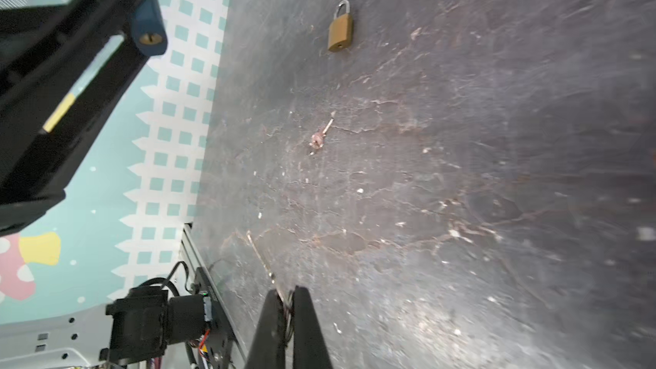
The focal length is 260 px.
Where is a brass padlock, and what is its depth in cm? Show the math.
Position in the image: (340, 29)
Edges: (339, 50), (343, 0)
Apparent size = √((343 - 339)² + (50 - 0)²) = 50 px
Real size ≈ 4.7 cm
Depth = focal length × real size / apparent size = 260 × 4.7 / 50 = 24.4 cm
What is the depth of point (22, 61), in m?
0.067
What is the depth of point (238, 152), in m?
0.436
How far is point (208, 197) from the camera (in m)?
0.553
